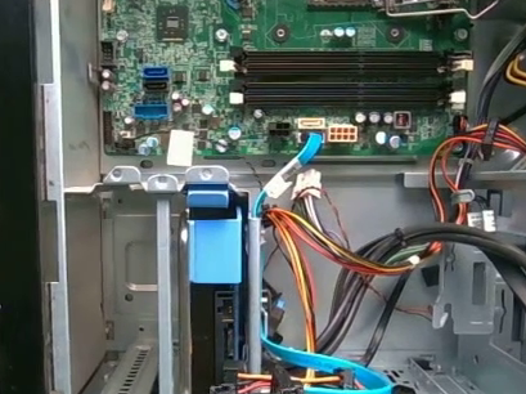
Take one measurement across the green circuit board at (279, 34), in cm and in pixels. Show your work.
Real size ≈ 24.6 cm
Edge pixels: (100, 34), (468, 34)
Size in pixels = 468 − 100 = 368 px
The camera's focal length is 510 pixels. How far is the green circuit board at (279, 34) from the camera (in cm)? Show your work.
Depth = focal length × real size ÷ size in pixels = 510 × 24.6 ÷ 368 = 34.1 cm
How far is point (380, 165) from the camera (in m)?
0.357
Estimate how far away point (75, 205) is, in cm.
30.3
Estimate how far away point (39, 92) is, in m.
0.193
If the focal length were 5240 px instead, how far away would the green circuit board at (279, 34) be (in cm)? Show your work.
Depth = focal length × real size ÷ size in pixels = 5240 × 24.6 ÷ 368 = 350.3 cm
